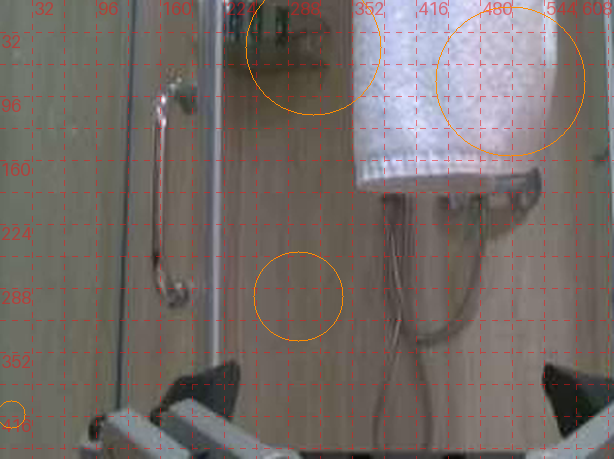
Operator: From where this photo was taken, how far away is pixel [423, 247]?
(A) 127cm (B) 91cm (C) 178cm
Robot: A
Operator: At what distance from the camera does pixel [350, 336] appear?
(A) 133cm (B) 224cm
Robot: A
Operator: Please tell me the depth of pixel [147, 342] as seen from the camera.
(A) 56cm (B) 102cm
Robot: A
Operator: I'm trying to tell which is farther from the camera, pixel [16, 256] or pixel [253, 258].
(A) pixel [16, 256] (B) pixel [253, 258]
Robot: B
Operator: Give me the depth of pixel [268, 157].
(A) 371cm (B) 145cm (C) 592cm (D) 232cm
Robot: B
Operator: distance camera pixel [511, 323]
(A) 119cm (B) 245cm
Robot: A
